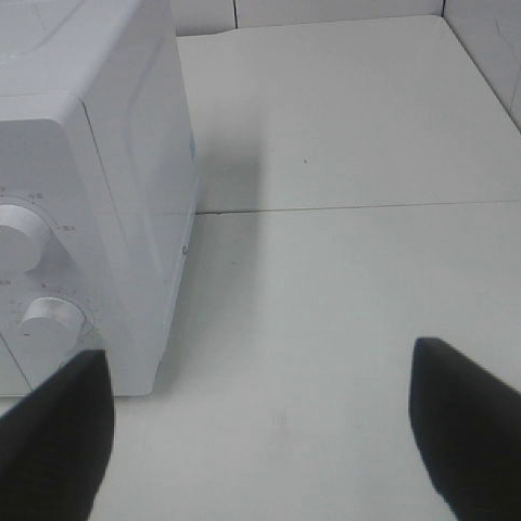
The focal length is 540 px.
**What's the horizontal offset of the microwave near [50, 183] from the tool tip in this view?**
left: 9.5 cm

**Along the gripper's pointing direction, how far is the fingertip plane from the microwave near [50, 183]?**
16.3 cm

